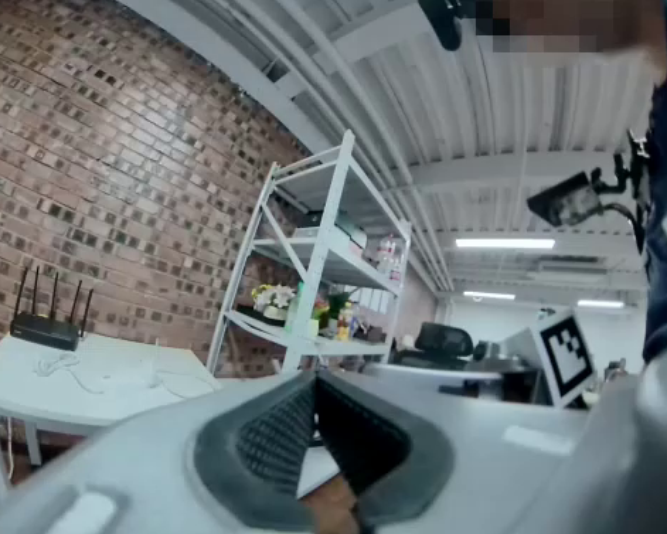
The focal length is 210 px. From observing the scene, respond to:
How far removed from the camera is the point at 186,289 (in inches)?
36.21

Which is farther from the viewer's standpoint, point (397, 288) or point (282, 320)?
point (397, 288)

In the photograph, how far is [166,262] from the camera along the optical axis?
0.83m

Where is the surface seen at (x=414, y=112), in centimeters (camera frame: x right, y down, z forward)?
(77.2, -140.1, 166.4)

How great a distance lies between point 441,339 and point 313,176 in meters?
1.13

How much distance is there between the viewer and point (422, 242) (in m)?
3.37

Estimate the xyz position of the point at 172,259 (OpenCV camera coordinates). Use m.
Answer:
(-0.777, -0.034, 0.855)

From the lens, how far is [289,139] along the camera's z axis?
141.1cm

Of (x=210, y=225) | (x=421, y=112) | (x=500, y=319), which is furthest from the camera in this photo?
(x=500, y=319)

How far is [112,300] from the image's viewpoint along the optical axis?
0.63 m

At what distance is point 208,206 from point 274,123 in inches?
30.92

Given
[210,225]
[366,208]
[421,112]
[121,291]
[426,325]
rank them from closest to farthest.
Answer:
1. [121,291]
2. [210,225]
3. [426,325]
4. [366,208]
5. [421,112]

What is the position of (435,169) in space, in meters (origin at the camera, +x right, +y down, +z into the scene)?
(1.136, -1.061, 2.141)

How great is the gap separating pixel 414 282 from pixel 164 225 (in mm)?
4242

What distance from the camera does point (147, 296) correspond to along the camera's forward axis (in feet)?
2.51

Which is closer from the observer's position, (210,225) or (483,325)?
(210,225)

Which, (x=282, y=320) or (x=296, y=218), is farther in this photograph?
(x=296, y=218)

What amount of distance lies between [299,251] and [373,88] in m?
1.59

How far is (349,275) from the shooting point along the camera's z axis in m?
1.35

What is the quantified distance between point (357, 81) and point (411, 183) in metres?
1.19

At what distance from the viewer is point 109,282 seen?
62.4 cm

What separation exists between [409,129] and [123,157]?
89.24 inches

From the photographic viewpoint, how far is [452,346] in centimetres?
107.8
